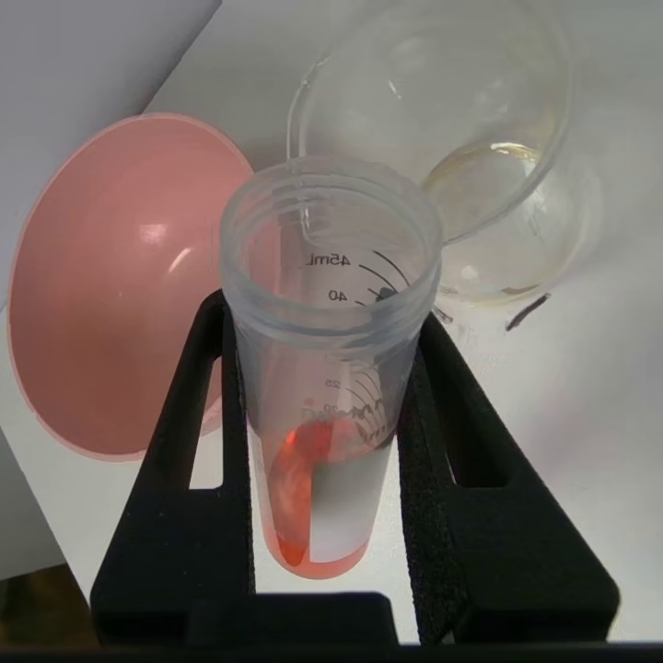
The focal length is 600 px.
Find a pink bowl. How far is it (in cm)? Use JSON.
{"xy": [113, 279], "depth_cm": 32.1}
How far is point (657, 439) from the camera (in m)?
0.215
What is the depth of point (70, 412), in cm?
27.7
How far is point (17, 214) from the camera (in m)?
0.365
